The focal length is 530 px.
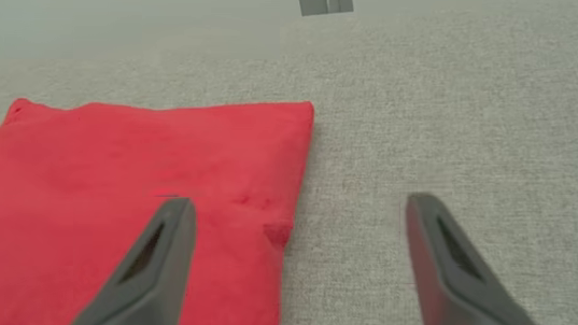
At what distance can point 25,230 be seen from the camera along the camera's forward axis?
0.224 meters

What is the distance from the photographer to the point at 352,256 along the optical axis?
0.703 feet

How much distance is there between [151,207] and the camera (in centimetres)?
21.6

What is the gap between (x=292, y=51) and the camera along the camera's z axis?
14.87 inches

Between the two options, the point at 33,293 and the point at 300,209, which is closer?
the point at 33,293

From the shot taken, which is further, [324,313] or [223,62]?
[223,62]

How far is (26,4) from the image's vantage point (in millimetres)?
864

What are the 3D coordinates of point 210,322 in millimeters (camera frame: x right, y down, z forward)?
(-26, 54, 179)

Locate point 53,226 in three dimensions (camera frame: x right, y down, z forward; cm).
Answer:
(-10.0, 2.7, 22.1)

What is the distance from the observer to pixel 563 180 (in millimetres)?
225

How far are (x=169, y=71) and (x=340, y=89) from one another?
0.465 feet

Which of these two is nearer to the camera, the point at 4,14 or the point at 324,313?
the point at 324,313

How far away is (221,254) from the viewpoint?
0.635ft

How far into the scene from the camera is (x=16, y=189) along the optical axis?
251mm

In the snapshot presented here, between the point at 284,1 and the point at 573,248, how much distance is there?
0.634 meters

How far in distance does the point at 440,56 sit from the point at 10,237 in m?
0.256

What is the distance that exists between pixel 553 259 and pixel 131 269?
0.544 feet
